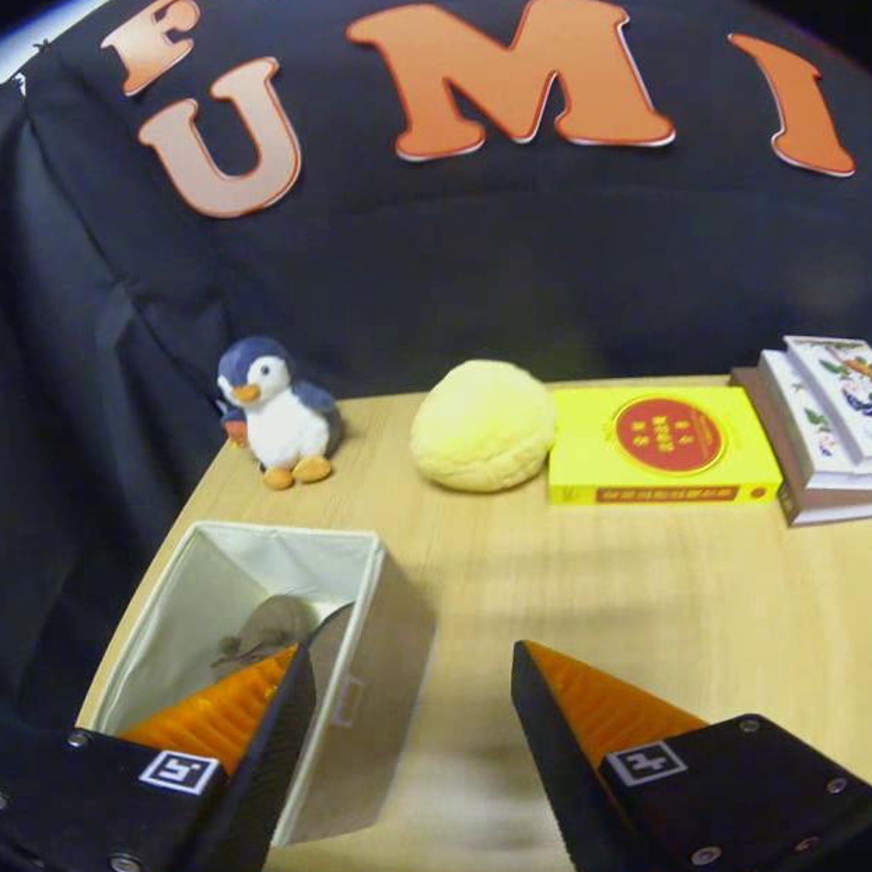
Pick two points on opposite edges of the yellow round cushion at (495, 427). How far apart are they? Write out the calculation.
Actual span ~ 16.3 cm
Edge pixels: (411, 422), (555, 431)
Span in pixels = sqrt((555 - 411)**2 + (431 - 422)**2) = 144 px
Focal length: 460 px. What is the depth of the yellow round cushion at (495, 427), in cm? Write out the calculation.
Depth = focal length * actual span / span in pixels = 460 * 16.3 / 144 = 52.1 cm
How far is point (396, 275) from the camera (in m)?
0.673
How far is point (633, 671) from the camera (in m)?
0.337
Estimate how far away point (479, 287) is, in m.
0.646
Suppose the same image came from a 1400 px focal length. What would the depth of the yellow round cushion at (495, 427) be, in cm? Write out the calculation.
Depth = focal length * actual span / span in pixels = 1400 * 16.3 / 144 = 158.5 cm
